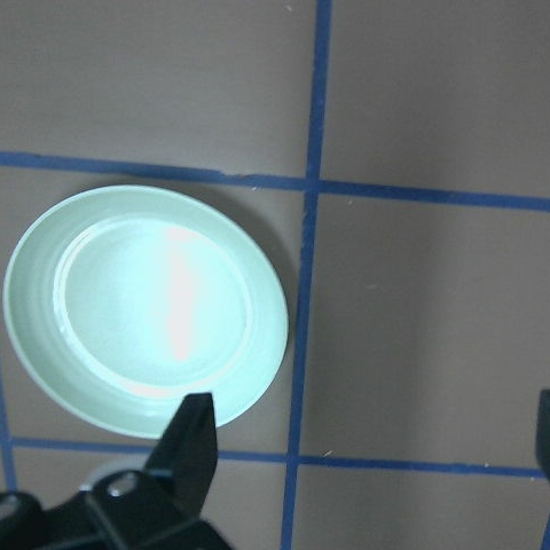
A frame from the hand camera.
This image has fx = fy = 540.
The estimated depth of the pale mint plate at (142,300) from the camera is 15.6 in.
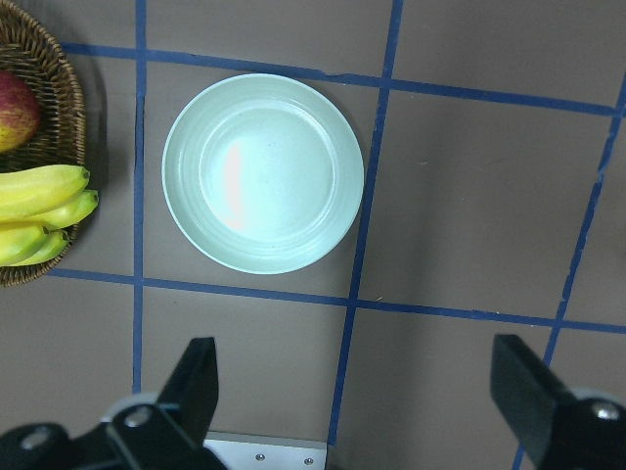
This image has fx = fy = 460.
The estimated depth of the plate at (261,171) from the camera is 18.2 in.
